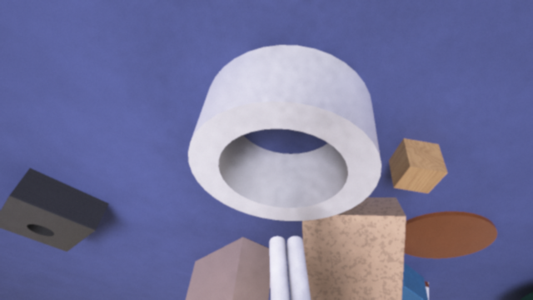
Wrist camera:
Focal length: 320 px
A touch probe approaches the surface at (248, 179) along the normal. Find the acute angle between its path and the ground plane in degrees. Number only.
0
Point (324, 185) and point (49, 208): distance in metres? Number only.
0.260
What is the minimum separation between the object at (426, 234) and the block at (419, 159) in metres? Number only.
0.072
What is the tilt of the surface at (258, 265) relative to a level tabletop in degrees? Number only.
90
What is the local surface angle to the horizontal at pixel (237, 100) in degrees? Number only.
90
